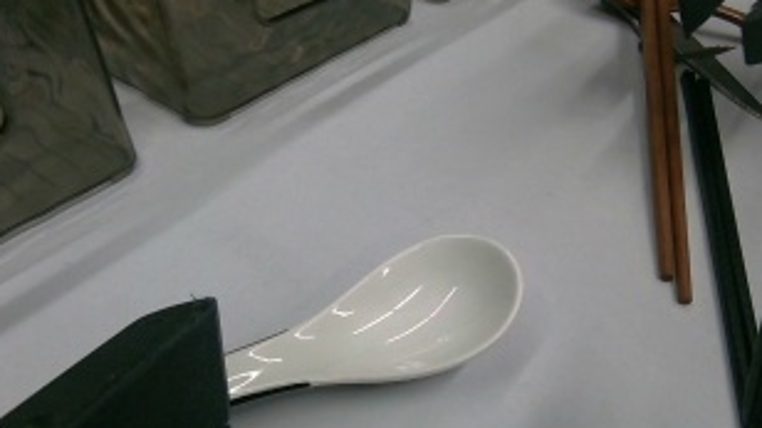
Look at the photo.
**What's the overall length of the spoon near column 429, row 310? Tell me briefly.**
Estimated 71 millimetres.

